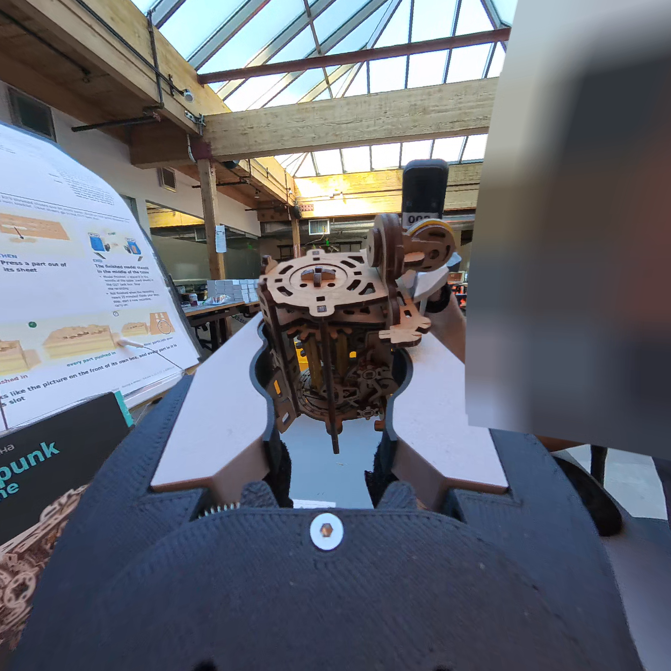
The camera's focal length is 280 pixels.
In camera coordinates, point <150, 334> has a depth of 40.2 cm.
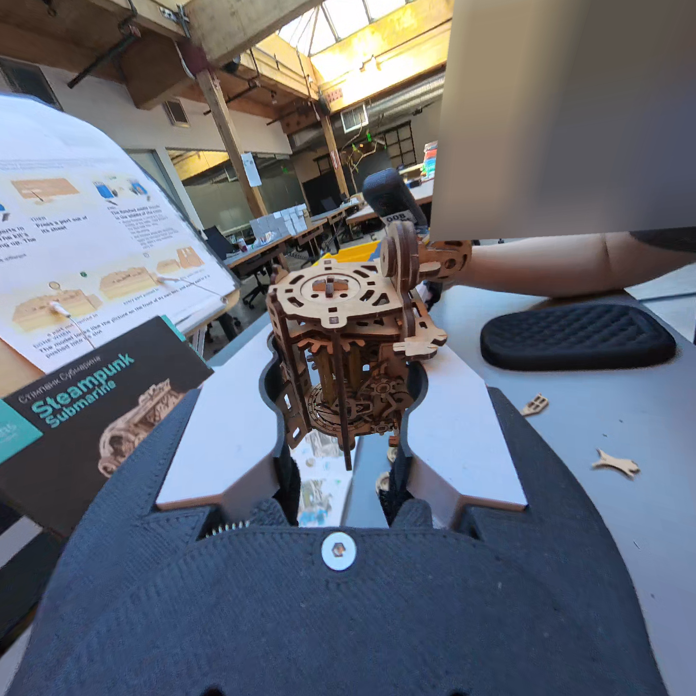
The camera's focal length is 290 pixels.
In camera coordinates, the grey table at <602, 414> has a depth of 26.8 cm.
